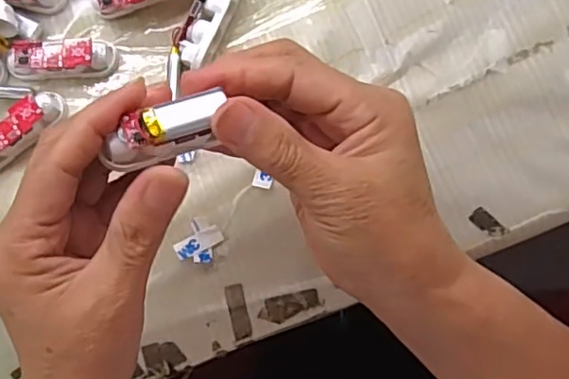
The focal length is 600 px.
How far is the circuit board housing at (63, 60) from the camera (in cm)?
34.4
